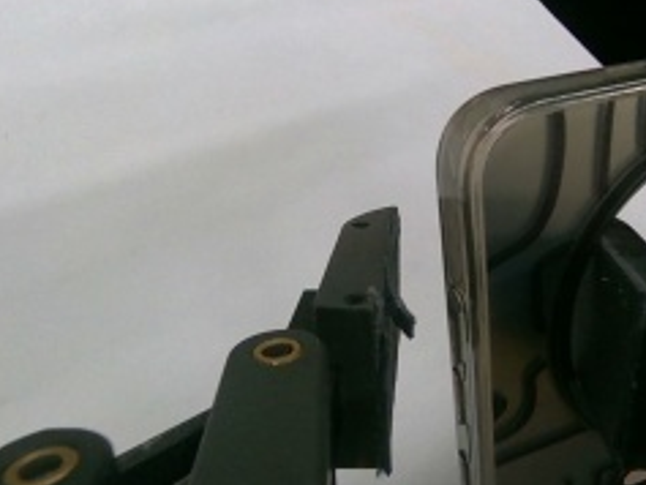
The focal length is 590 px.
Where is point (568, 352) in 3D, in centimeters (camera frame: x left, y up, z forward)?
(-3.9, -1.7, 8.8)

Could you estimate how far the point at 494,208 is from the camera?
0.075 m

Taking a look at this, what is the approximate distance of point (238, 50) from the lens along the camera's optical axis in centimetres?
28.7

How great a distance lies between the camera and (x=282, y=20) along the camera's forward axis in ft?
1.022

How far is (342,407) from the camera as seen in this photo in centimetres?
7.9

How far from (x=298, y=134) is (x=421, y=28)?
140 millimetres

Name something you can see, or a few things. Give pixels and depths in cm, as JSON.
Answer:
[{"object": "case", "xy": [524, 181], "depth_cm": 7.5}]

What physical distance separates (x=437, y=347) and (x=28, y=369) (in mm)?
140

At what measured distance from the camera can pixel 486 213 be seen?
75 millimetres

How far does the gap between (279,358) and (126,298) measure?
14.2cm

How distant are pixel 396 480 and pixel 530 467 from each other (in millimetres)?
114

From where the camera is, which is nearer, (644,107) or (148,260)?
(644,107)

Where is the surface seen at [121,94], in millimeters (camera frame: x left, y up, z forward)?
(78, 59, 248)

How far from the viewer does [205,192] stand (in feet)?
0.777

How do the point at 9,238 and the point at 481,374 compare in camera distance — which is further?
the point at 9,238

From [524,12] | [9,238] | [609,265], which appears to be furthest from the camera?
[524,12]

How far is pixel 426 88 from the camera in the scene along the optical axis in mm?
327

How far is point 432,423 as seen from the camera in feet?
0.708
